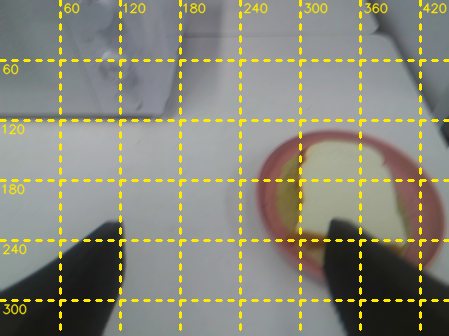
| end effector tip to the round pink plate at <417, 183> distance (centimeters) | 37.5 |
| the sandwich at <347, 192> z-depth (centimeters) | 37.4 |
